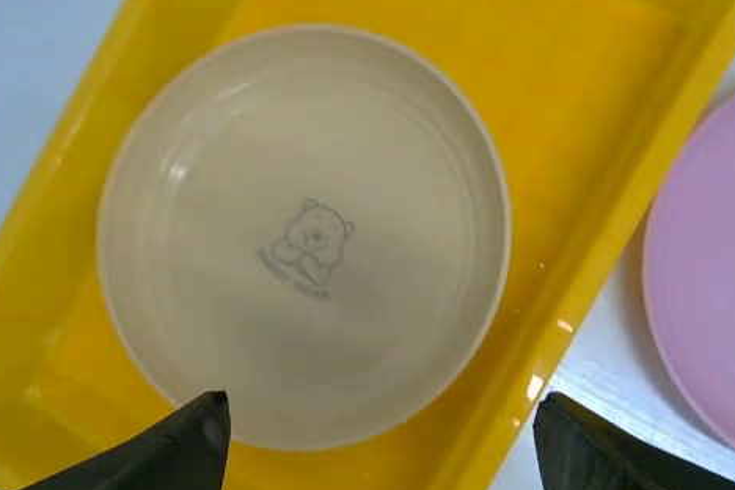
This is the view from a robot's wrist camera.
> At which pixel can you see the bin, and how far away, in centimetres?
(594, 106), 30.7 cm
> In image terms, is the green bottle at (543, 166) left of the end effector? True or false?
I can't spot any green bottle.
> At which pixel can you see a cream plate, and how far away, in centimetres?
(303, 231), 31.1 cm
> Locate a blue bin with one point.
This photo doesn't show any blue bin.
